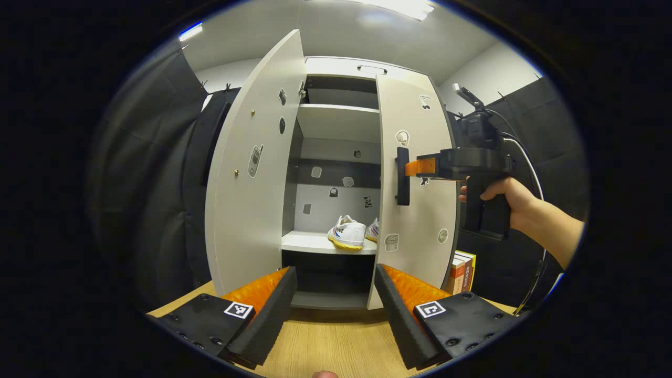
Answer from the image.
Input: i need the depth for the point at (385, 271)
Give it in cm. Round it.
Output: approximately 13 cm
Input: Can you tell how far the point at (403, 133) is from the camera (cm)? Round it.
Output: approximately 39 cm
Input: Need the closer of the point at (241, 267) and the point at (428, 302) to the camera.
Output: the point at (428, 302)
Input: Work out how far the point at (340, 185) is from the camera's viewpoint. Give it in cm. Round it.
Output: approximately 70 cm
